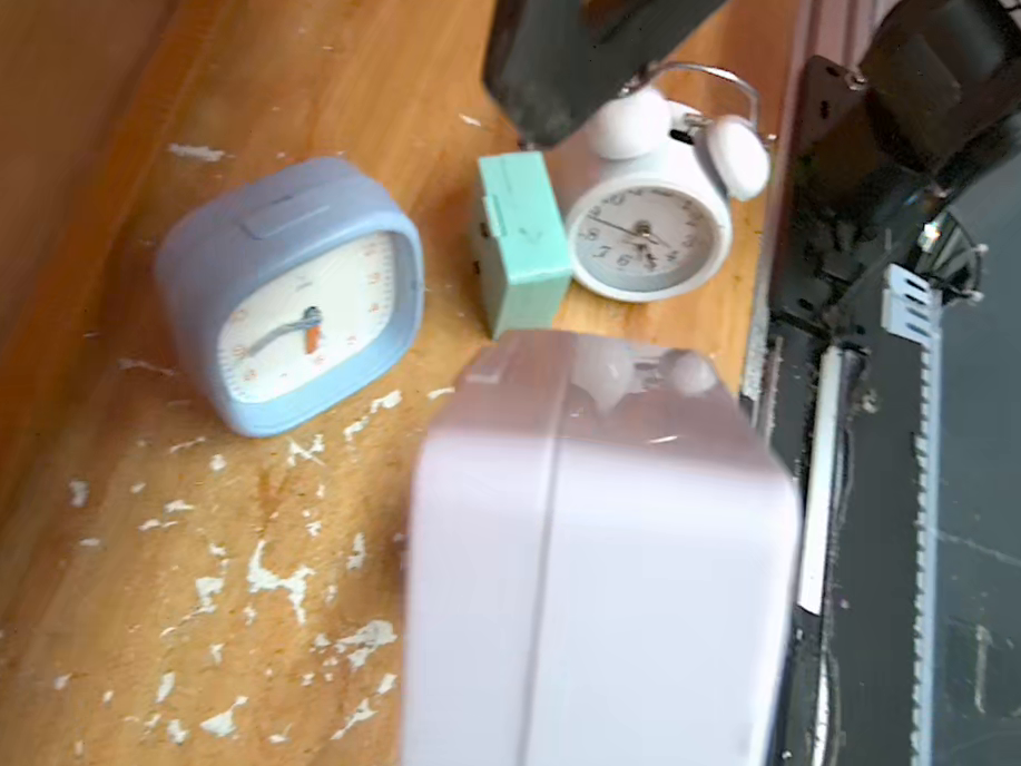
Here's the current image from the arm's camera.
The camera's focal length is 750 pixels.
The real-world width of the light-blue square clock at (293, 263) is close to 9.1 cm.
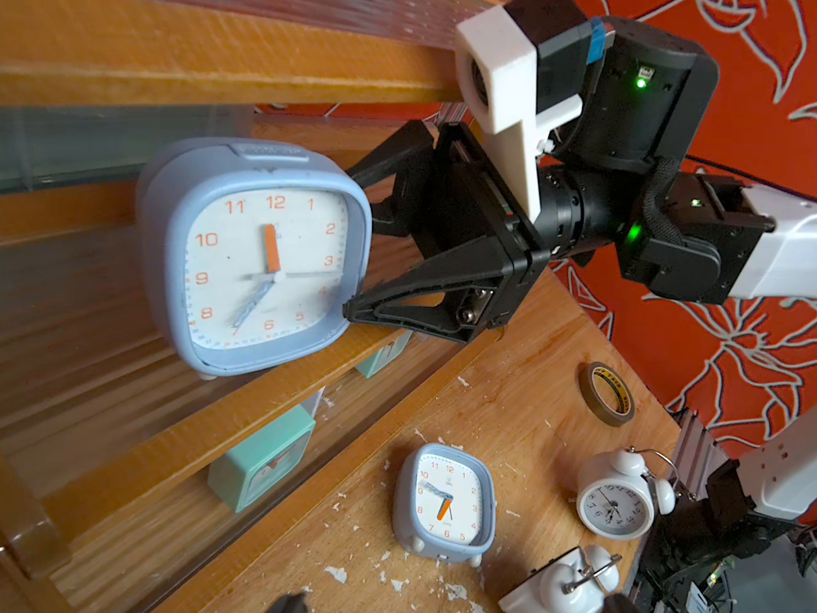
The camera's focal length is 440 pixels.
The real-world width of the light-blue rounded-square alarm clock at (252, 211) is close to 9.3 cm.
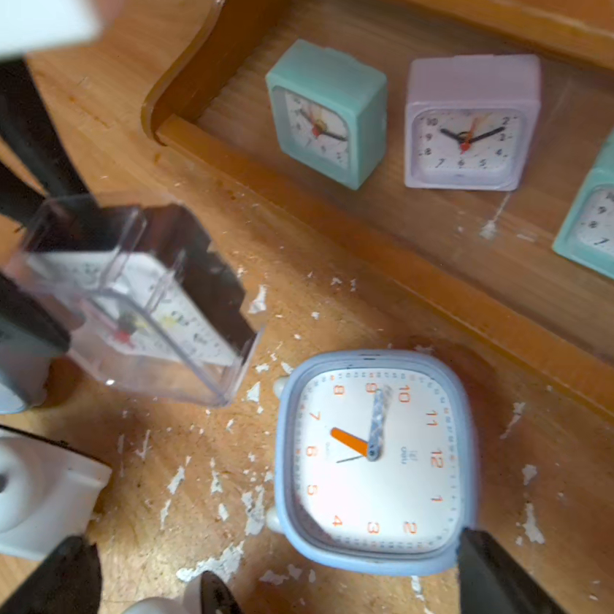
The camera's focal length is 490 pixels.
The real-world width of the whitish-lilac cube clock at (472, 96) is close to 6.0 cm.
